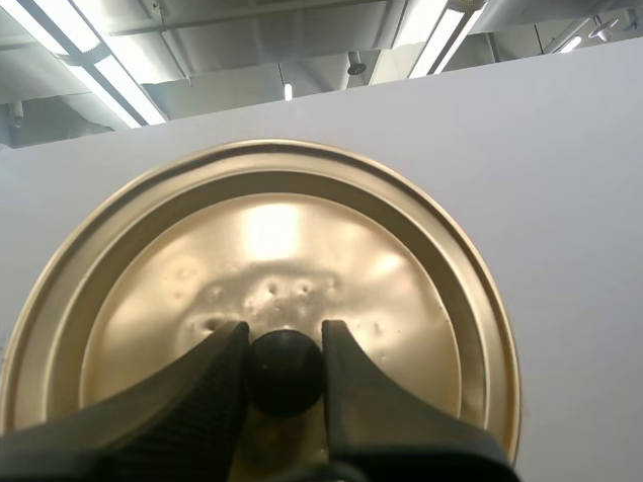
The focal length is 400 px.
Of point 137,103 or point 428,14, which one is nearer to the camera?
point 428,14

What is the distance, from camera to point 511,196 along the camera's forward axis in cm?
41.1

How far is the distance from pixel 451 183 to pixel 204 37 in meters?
2.194

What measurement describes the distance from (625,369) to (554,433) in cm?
9.9

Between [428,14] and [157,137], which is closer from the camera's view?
[157,137]

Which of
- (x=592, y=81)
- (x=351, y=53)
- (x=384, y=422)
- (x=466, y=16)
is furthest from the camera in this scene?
(x=351, y=53)

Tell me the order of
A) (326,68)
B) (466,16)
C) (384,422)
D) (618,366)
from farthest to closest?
(326,68)
(466,16)
(618,366)
(384,422)

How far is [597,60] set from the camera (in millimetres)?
482

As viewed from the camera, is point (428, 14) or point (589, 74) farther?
point (428, 14)

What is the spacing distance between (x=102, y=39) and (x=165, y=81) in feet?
1.915

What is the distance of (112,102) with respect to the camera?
2.382 m

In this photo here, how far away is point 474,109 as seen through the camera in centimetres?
45.5

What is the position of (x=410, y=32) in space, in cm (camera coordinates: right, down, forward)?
(51.1, -119.5, 223.2)

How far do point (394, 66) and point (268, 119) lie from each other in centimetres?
256.1

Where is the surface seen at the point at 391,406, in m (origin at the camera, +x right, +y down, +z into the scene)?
(0.012, 0.029, 0.069)

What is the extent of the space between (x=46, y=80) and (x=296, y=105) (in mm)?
2707

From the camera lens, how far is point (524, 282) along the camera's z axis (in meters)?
0.391

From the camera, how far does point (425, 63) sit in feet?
7.609

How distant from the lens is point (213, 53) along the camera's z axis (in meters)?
2.302

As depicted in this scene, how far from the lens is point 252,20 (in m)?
2.053

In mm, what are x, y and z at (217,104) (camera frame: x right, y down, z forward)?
(-752, -985, 2846)

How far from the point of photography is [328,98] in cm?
47.0

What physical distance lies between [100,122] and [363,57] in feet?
6.751
